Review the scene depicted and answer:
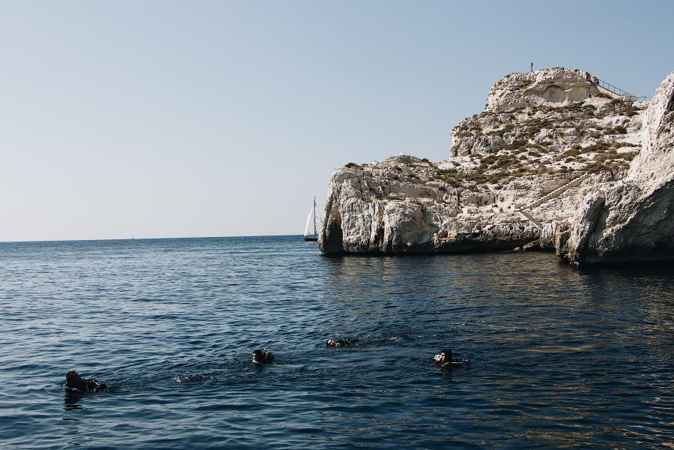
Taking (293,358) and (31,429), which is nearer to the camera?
(31,429)

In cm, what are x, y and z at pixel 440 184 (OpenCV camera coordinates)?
(1599, -629, 7900)

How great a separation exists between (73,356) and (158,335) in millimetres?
4094

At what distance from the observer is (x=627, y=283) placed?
3253 centimetres

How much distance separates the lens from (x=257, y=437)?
12.0 metres

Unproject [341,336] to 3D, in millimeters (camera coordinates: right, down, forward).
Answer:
(213, 4858, 22391)

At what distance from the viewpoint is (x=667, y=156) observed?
130ft

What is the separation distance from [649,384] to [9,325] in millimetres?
29785

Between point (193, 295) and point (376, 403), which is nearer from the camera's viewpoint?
point (376, 403)

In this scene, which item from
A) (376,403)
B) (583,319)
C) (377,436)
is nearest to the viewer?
(377,436)

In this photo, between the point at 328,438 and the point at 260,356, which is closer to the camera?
the point at 328,438

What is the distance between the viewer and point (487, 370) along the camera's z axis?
16391mm

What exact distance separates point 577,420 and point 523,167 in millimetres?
72890

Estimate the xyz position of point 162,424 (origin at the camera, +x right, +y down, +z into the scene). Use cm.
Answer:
(-438, 502, 1288)

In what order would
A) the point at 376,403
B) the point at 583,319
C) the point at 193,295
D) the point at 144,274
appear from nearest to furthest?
the point at 376,403, the point at 583,319, the point at 193,295, the point at 144,274

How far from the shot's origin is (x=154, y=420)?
13.2 m

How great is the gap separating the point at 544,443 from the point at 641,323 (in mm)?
13559

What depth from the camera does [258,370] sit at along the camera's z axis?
57.0 ft

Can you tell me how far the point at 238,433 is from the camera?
12.2 meters

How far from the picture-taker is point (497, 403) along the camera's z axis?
13383mm

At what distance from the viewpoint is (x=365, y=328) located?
23891 mm

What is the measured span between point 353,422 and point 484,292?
21.2m

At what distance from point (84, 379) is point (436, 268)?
114 ft
